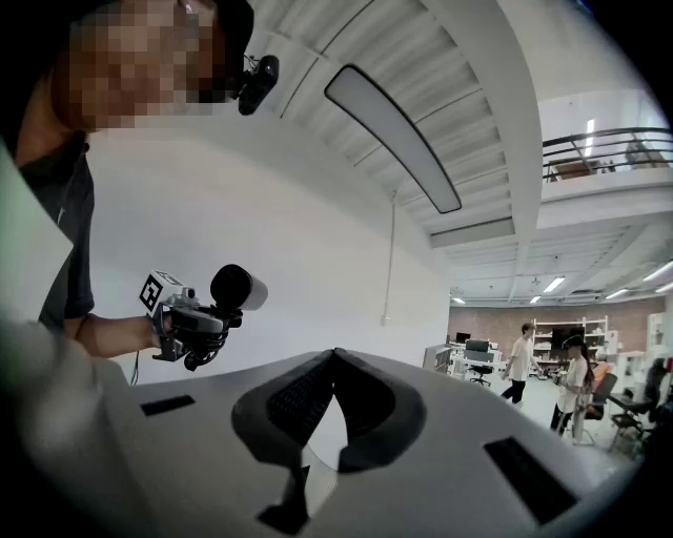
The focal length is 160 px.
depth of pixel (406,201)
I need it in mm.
1555 mm
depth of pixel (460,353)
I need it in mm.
3522 mm
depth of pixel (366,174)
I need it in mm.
1321 mm
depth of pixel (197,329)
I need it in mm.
193 mm
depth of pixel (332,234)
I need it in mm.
1028 mm
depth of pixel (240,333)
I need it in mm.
650 mm
